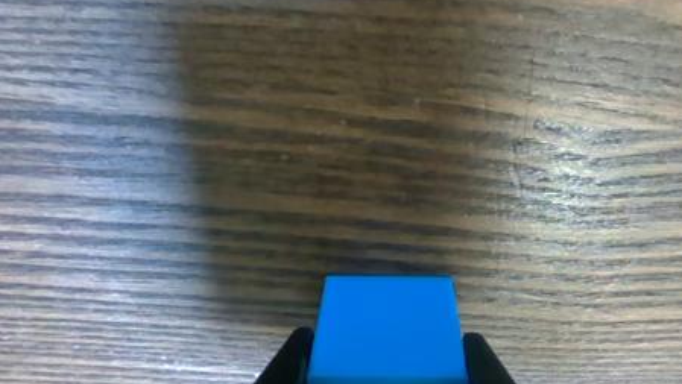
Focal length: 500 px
Is the blue cube @ [388, 363] more remote from the camera than point [547, 351]? Yes or no?
Answer: No
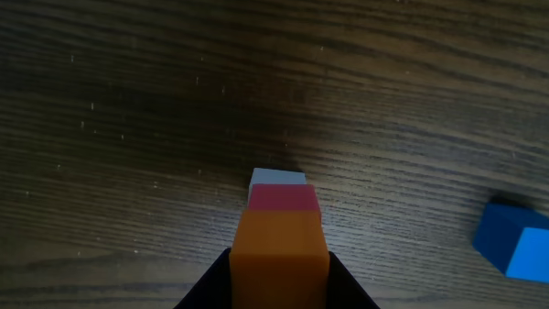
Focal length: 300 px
Is point [474, 177] more remote from the camera than the red cube @ [282, 199]? Yes or no?
Answer: Yes
